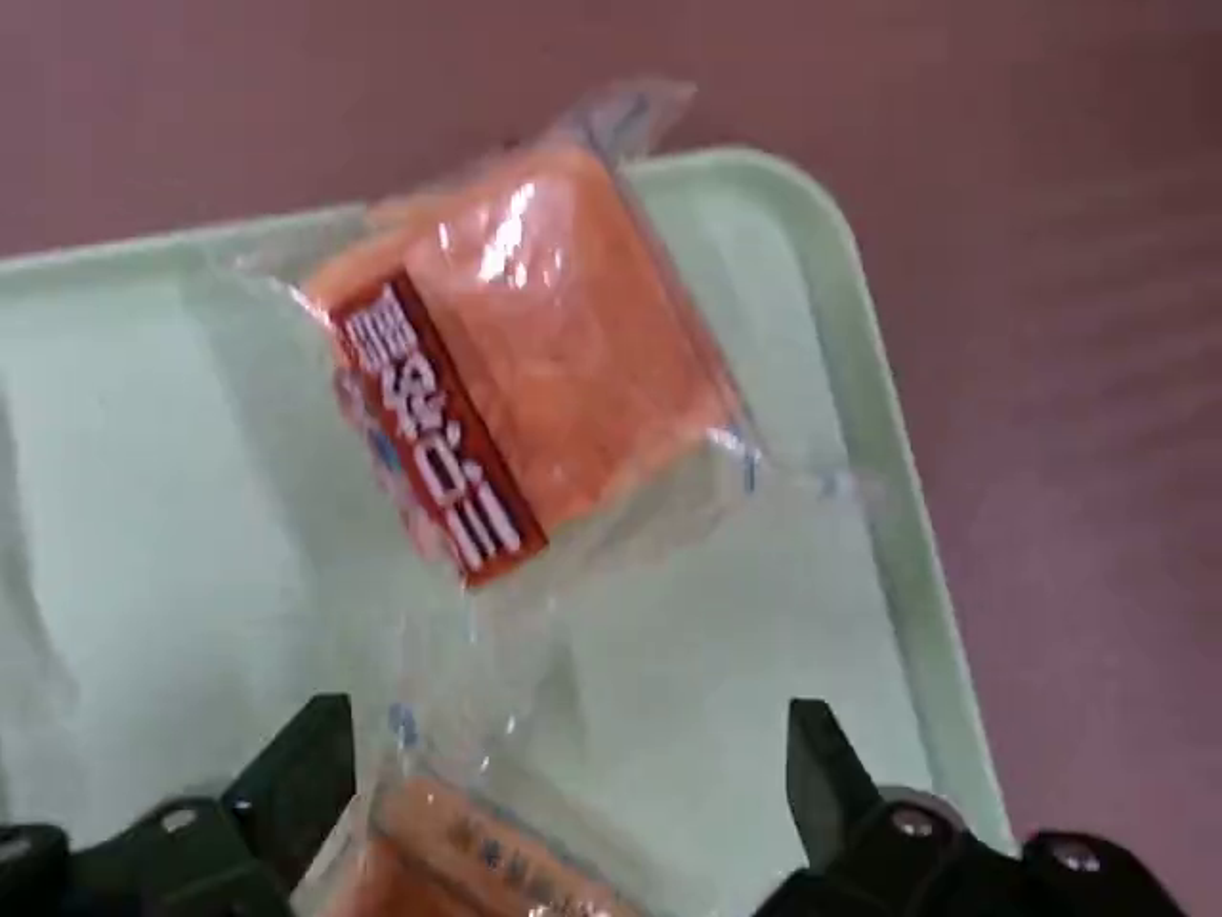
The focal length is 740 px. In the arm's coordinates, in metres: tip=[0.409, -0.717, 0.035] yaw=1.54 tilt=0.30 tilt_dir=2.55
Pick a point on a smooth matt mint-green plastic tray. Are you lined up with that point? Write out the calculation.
Smooth matt mint-green plastic tray: pixel (226, 574)
Spot straight below the gripper: (562, 684)
Error right in the picture ≈ -0.083 m
Error up in the picture ≈ 0.028 m
Picture right, in the arm's axes = (cos(yaw), sin(yaw)) = (cos(1.54), sin(1.54)) = (0.031, 1.000)
Picture up, in the arm's axes = (-sin(yaw), cos(yaw)) = (-1.000, 0.031)
Move = error right × picture right + error up × picture up = -0.083 × (0.031, 1.000) + 0.028 × (-1.000, 0.031) = (-0.031, -0.082) m
Goal = tip + move = (0.409, -0.717) + (-0.031, -0.082) = (0.378, -0.799) m
Length of the move = √((-0.031)² + (-0.082)²) = 0.088 m
Lined up (within 0.02 m)? 0.088 ≥ 0.02, so no
